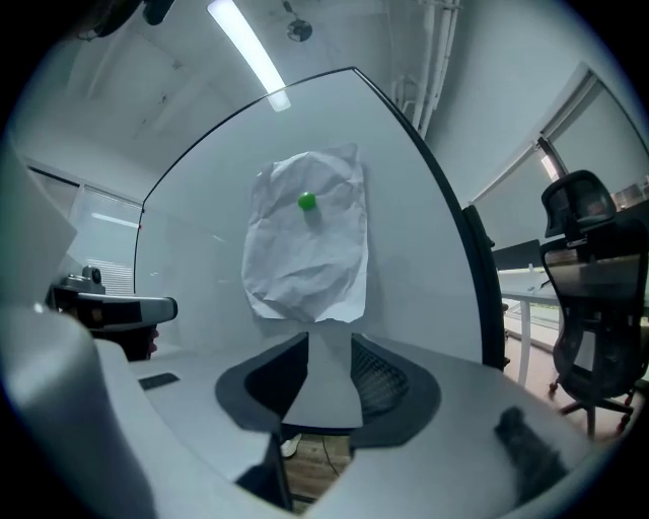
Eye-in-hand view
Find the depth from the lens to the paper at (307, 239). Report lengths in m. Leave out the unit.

0.23

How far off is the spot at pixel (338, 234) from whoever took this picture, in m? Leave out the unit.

0.22

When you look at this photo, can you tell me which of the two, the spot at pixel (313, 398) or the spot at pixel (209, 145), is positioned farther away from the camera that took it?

spot at pixel (209, 145)

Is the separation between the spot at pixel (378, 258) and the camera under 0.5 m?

Yes

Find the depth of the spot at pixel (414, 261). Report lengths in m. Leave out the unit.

0.20

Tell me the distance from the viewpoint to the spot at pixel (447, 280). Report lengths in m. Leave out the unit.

0.18

